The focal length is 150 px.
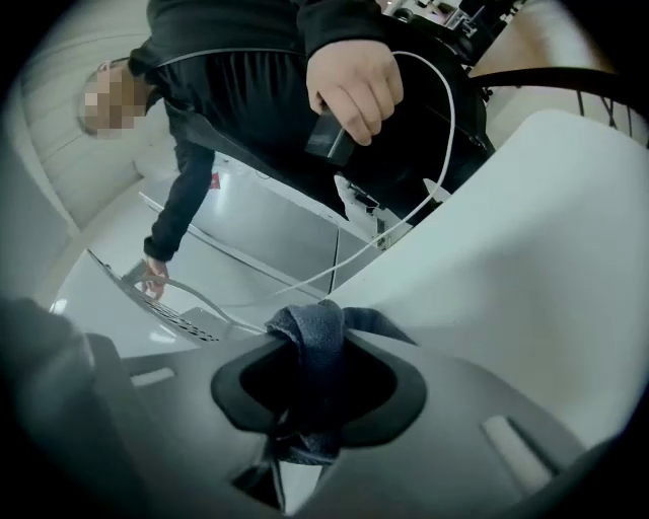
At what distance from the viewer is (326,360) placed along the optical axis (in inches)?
2.97

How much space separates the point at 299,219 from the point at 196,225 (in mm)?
431

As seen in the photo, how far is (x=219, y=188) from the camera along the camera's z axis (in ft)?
1.865

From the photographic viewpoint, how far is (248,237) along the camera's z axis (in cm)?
49.4

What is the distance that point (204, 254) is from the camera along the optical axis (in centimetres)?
45.7

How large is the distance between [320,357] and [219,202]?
2.169ft

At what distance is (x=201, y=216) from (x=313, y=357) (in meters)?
0.580

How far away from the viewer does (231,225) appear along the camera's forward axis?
485 millimetres

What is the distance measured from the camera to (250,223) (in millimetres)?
537

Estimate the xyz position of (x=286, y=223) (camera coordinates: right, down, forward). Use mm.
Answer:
(-162, -145, 644)

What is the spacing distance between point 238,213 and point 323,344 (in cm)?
60.4

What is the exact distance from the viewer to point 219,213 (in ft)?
1.595

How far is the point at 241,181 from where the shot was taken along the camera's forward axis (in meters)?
0.677

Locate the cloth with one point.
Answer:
(316, 336)

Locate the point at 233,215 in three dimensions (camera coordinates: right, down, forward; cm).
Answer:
(-33.7, -15.6, 51.8)
